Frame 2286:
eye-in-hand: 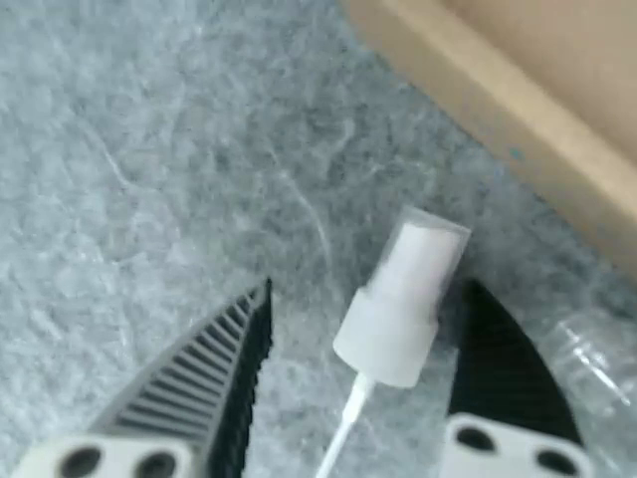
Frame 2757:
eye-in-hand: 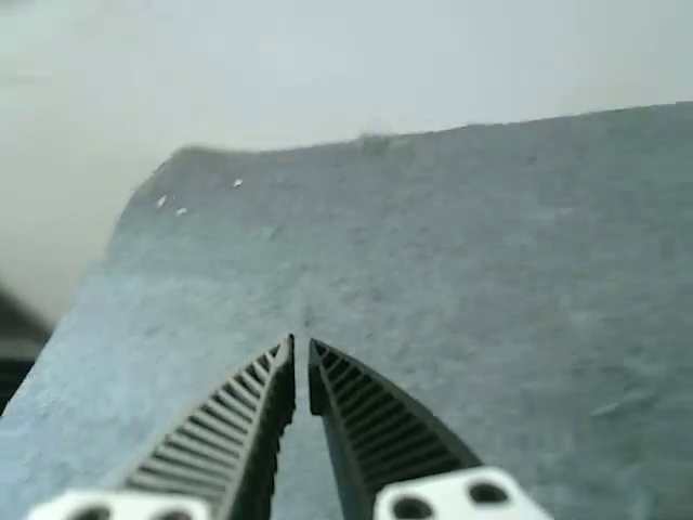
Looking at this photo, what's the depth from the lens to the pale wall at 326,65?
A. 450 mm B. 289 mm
A. 450 mm
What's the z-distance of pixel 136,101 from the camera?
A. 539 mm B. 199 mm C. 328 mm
A. 539 mm
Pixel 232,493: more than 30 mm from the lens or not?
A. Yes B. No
A. Yes
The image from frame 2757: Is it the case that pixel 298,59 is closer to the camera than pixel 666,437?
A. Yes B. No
B. No
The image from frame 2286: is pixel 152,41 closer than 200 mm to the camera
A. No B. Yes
B. Yes
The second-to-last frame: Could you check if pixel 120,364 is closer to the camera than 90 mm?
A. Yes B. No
B. No
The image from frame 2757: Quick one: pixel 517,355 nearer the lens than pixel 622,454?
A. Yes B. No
B. No
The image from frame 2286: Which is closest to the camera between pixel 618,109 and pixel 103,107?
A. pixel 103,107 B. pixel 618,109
B. pixel 618,109
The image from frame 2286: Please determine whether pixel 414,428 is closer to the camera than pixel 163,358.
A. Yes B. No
B. No
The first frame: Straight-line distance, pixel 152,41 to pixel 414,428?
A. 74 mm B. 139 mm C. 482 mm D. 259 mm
B. 139 mm
